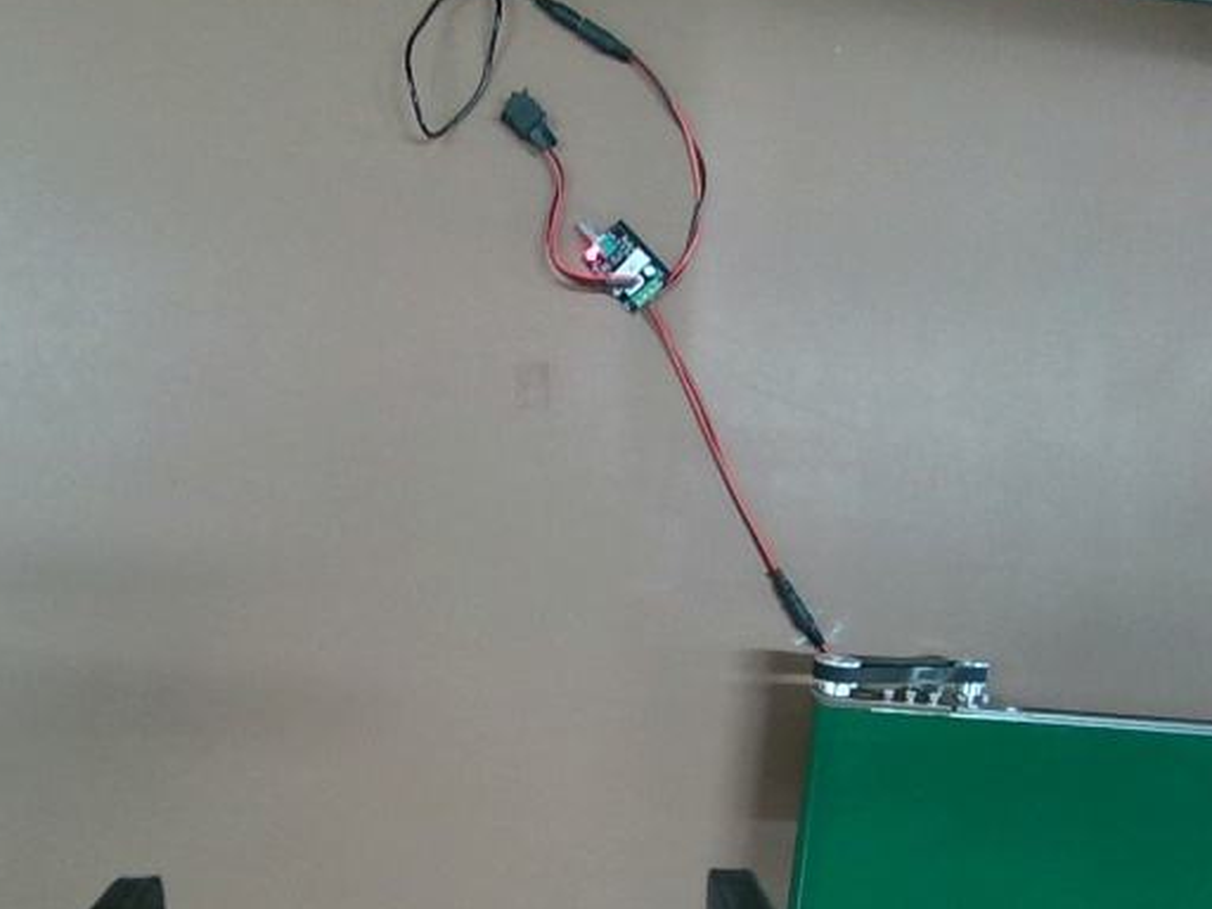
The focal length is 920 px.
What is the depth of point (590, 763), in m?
0.617
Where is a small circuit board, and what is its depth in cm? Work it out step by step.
Location: (616, 252)
Edges: (586, 224), (654, 297)
Size in pixels = sqrt((654 - 586)**2 + (297 - 224)**2) = 100 px
Real size ~ 6.3 cm
Distance from the camera = focal length * real size / size in pixels = 920 * 6.3 / 100 = 58.0 cm
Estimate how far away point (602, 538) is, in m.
0.601
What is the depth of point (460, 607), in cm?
60.2
